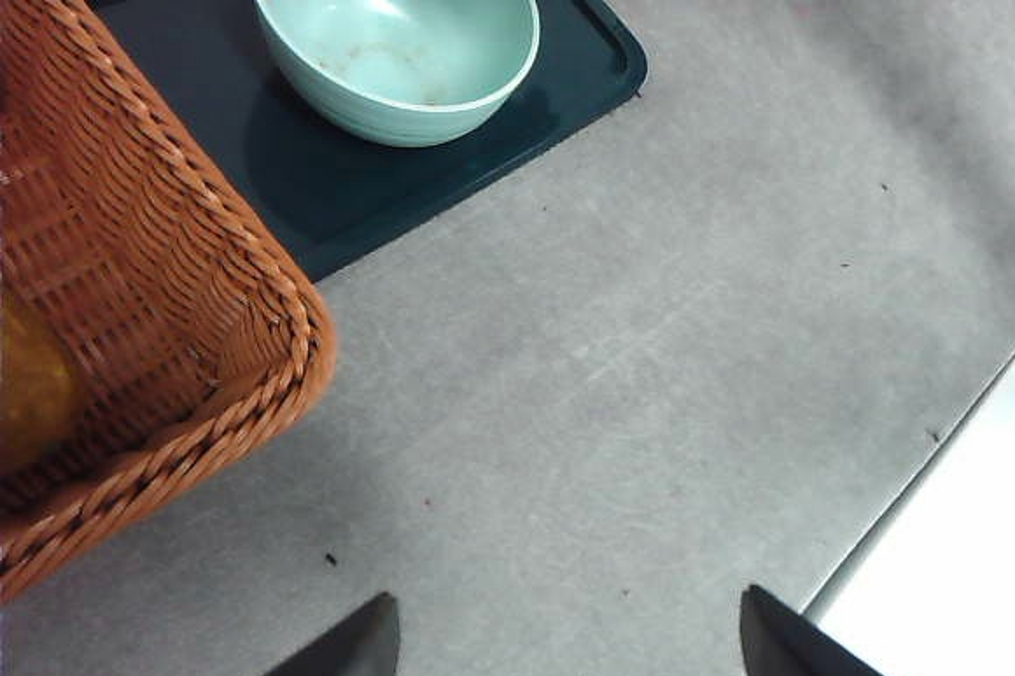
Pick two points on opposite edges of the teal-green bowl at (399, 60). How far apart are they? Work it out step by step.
True size ≈ 10.2 cm
Edge pixels: (284, 74), (527, 74)
Size in pixels = 527 - 284 = 243 px
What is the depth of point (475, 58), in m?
0.388
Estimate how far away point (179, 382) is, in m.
0.298
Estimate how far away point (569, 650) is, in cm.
32.6
